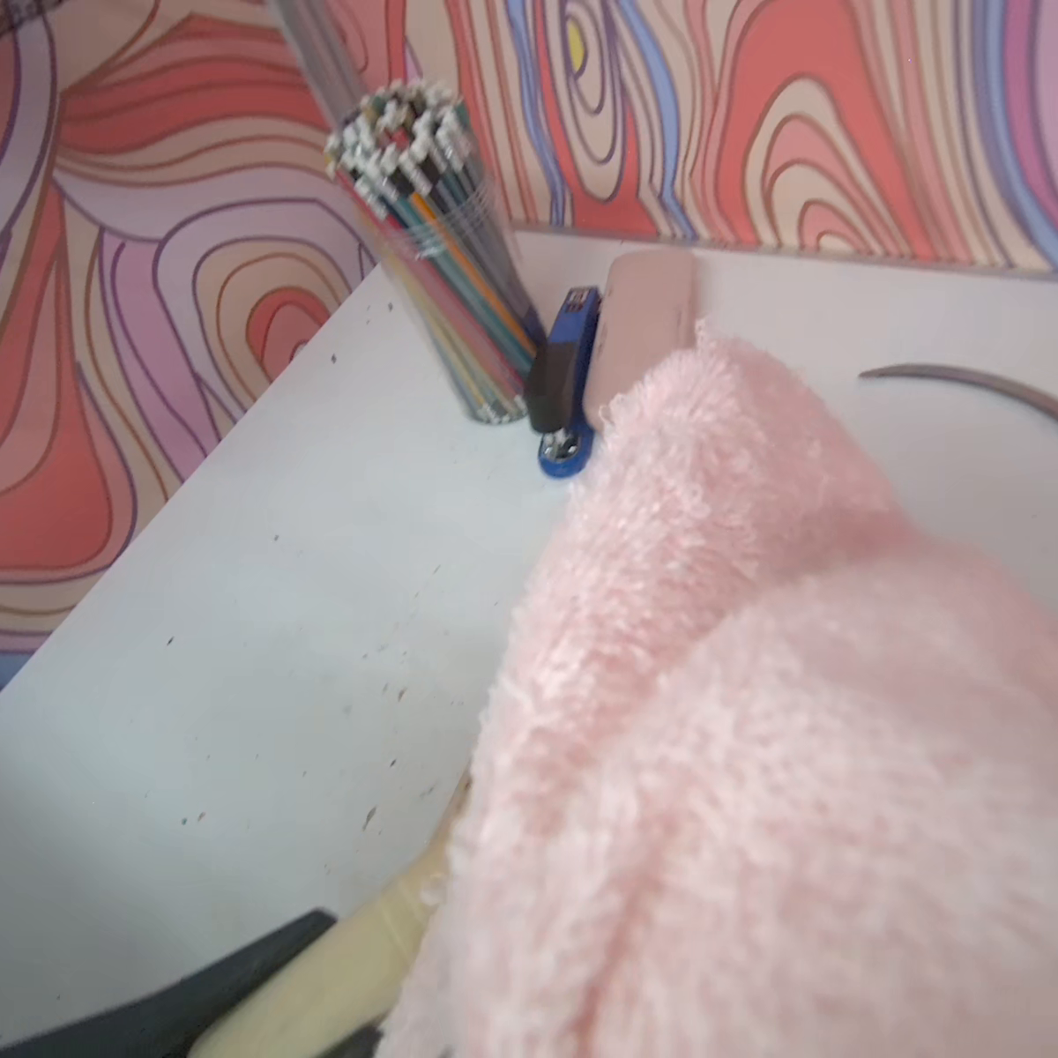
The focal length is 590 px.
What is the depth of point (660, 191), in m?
0.528
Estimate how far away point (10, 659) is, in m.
0.489
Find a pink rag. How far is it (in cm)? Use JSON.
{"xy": [820, 828], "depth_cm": 4.9}
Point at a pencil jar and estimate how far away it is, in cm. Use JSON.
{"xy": [402, 152], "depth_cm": 30.6}
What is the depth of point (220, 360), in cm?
57.3
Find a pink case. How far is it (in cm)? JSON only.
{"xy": [644, 314], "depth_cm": 43.0}
